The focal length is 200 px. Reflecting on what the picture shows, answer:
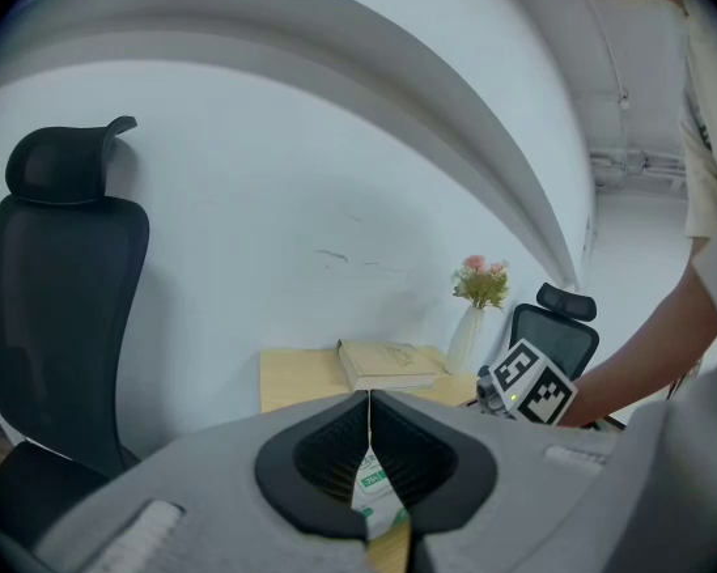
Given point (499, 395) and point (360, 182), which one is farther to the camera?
point (360, 182)

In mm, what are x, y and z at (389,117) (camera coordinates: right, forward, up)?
(73, 428, 451)

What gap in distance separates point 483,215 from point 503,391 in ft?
2.409

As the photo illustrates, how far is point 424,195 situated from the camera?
1.752 feet

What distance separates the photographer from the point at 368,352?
18.35 inches

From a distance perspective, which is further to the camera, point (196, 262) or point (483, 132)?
point (483, 132)

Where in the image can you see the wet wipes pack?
[373,479]

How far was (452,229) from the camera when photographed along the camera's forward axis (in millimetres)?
614

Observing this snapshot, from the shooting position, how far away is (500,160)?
550 millimetres

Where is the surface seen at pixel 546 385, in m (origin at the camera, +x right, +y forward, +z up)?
(0.175, 0.126, -0.093)

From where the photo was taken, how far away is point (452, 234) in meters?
0.619

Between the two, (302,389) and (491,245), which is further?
(491,245)

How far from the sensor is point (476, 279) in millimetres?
453

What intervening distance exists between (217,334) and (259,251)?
0.210 m

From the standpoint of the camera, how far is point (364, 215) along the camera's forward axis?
475 mm

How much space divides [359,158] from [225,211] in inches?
12.58

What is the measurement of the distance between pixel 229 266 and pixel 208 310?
0.109 metres

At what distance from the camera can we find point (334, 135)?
1.290 ft
